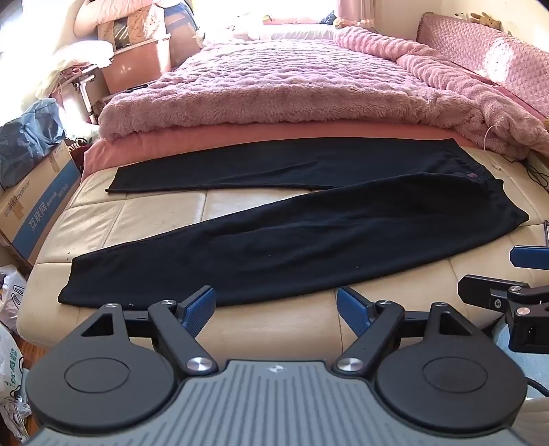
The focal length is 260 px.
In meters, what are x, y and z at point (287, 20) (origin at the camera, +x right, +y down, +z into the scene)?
(0.115, -2.097, 1.961)

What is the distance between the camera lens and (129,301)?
304 mm

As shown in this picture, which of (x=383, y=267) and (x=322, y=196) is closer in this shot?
(x=383, y=267)

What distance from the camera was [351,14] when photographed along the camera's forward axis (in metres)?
1.662

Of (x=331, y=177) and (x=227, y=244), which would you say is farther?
(x=331, y=177)

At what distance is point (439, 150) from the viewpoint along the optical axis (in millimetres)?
546

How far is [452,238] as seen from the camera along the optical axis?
354 mm

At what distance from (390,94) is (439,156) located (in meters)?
0.234

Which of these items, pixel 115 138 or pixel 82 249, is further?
pixel 115 138

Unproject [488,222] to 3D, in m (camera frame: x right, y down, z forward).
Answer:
(0.412, -0.010, 0.369)

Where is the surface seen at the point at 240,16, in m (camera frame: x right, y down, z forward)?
(-0.342, -2.017, 1.821)

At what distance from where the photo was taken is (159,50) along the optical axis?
1.450 meters

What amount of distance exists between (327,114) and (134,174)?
503 mm

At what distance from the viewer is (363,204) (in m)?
0.414

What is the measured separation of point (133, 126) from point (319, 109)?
50.5 cm

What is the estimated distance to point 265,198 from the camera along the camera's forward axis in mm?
444

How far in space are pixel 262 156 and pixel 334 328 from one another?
387mm

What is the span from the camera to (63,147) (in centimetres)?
99.7

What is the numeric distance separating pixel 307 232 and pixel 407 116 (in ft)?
1.758

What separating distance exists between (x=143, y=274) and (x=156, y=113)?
0.453m

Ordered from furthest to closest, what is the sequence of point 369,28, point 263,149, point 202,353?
point 369,28 > point 263,149 > point 202,353

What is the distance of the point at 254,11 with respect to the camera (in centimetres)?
184.3

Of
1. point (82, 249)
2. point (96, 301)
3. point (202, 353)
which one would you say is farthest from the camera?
point (82, 249)
